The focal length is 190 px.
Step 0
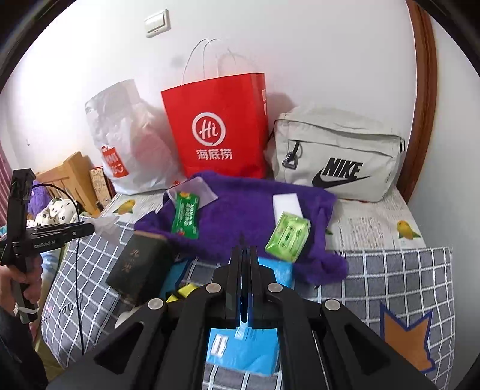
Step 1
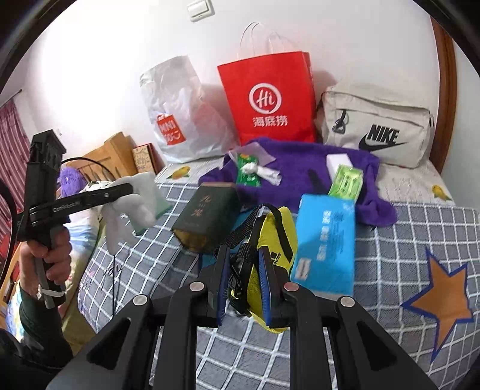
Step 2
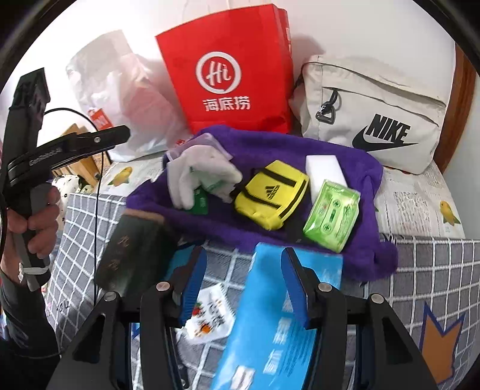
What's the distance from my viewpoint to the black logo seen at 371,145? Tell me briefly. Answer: 10.0 inches or so.
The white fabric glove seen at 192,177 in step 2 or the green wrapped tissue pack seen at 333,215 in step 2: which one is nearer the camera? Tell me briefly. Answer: The green wrapped tissue pack is nearer the lens.
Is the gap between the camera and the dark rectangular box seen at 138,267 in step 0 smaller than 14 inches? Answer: yes
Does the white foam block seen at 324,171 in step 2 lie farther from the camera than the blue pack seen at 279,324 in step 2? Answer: yes
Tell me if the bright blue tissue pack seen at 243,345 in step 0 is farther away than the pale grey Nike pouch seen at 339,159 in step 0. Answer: no
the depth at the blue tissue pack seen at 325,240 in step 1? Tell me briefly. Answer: I'd estimate 8.3 inches.
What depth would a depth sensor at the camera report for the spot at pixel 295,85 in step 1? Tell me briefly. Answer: I'd say 14.2 inches.
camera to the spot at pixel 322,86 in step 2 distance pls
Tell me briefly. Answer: Somewhere near 9.8 inches.
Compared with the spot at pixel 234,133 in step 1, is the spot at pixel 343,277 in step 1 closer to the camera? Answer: yes
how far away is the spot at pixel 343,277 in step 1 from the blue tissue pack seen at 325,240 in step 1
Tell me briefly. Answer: Estimated: 2.1 inches.
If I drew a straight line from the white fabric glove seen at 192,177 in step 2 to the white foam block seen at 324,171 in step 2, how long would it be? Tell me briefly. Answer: Approximately 7.6 inches.
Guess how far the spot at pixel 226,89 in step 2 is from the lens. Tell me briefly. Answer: That's 11.3 inches.
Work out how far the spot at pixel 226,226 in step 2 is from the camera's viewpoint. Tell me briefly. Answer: About 8.5 inches.
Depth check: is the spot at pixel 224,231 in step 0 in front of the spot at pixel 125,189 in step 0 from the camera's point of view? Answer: yes
